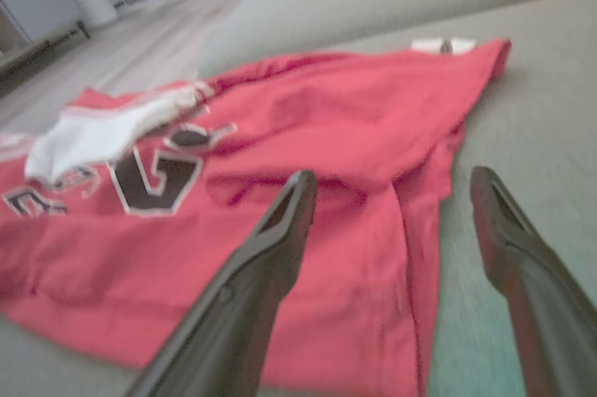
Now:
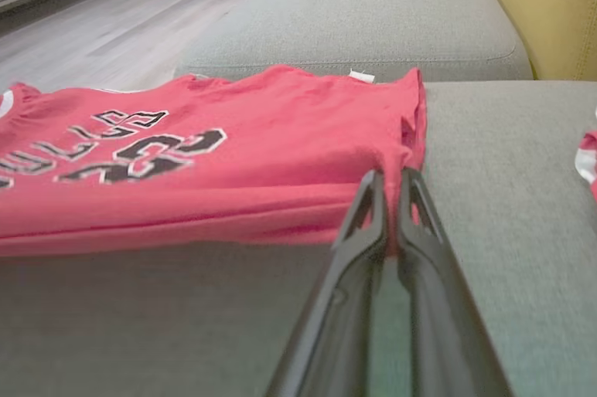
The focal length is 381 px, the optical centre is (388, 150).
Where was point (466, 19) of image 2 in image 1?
out of view
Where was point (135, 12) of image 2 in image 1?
[126, 50]
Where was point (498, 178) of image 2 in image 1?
[548, 61]
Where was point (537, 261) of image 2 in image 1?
out of view
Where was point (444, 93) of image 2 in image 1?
[469, 19]
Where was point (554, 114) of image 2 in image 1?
[579, 11]
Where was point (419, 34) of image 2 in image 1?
out of view
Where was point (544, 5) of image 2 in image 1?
out of view
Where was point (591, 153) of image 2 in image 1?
out of view
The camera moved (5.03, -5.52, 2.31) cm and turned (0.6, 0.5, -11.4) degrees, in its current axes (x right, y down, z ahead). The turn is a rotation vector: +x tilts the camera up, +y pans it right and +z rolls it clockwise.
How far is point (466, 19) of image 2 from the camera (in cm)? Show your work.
Same point in image 1: out of view, so can't triangulate
Estimated depth ≈ 59.6 cm
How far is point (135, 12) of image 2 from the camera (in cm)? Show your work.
Same point in image 1: (126, 50)
Lens distortion: small
With the camera's turn undone = (126, 50) rotated by (-0.6, -0.5, 11.4) degrees = (147, 3)
Parallax in x = 147 − 135 = 12 px
Pixels from centre = 147 − 388 = -241 px
Depth = (focal length × move right − pixels from centre × move ahead) ÷ parallax = (381 × 5.03 − (-241) × 2.31) ÷ 12 = (1916.43 − (-556.71)) ÷ 12 = 2473.14 ÷ 12 = 206.1 cm
